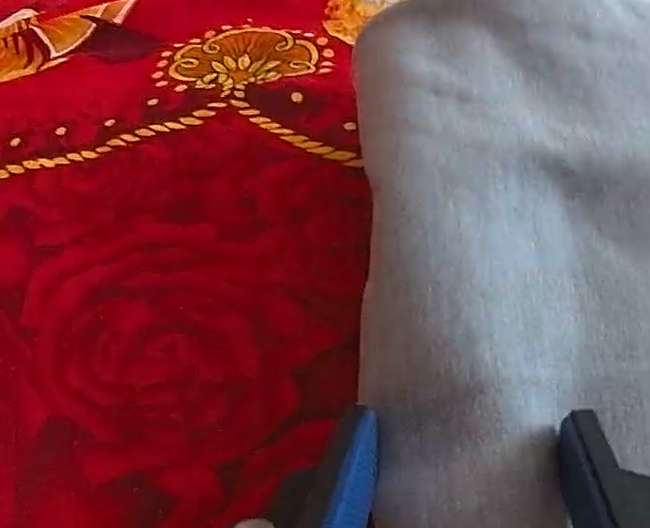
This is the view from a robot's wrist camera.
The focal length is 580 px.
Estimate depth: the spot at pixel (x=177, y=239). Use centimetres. 18.5
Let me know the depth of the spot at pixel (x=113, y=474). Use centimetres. 13.4
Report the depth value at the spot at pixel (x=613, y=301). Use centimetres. 12.4
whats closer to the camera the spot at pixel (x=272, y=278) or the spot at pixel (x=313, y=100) spot at pixel (x=272, y=278)
